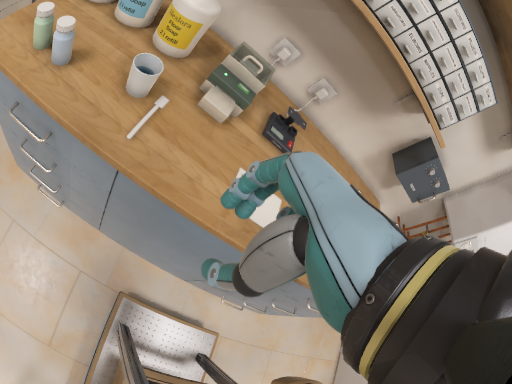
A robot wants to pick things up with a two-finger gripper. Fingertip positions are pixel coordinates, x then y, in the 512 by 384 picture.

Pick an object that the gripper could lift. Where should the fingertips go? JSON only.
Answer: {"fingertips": [[280, 116], [300, 127]]}

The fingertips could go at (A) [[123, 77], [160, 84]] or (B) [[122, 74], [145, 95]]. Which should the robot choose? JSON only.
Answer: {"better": "A", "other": "slips"}

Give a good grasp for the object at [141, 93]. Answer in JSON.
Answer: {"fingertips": [[123, 75], [159, 86]]}

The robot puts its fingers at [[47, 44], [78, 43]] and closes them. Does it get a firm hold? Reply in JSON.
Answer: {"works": false, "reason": "misses"}

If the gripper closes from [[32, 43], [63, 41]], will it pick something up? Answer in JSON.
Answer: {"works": false, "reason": "finger_hits_object"}

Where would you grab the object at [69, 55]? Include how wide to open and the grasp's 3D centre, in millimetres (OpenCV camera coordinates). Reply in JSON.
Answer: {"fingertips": [[49, 34], [79, 33]], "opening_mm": 65, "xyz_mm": [-376, -310, 280]}

